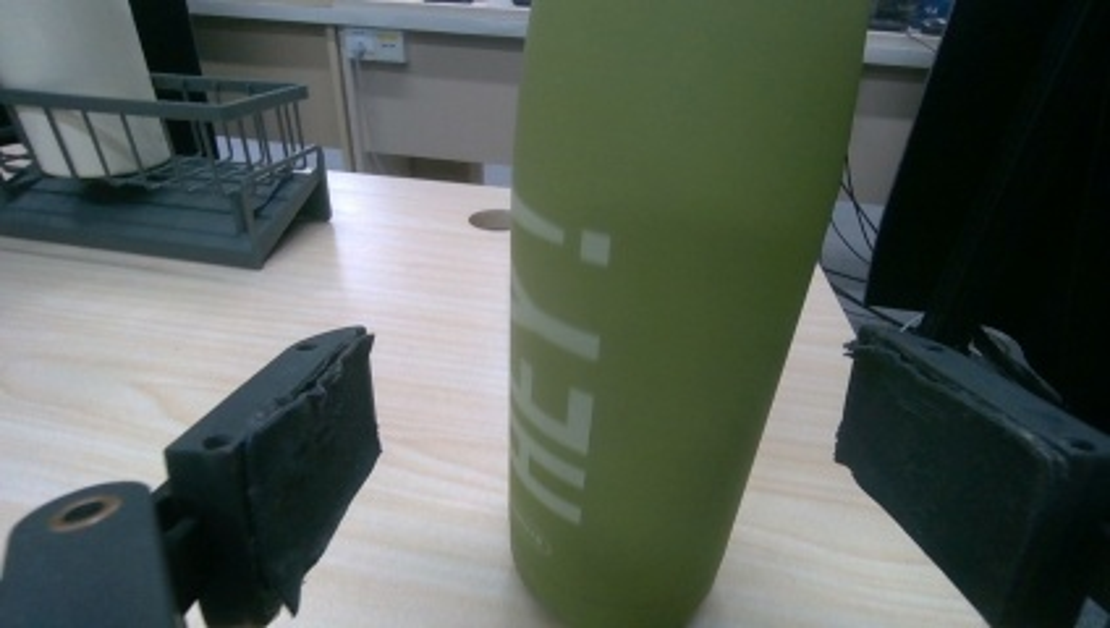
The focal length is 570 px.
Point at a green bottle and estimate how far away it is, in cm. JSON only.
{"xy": [687, 98], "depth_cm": 9.2}
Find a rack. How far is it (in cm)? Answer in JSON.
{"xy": [205, 205], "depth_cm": 39.9}
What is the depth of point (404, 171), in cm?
201.6
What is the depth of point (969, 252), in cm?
121.5
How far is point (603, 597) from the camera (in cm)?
15.9
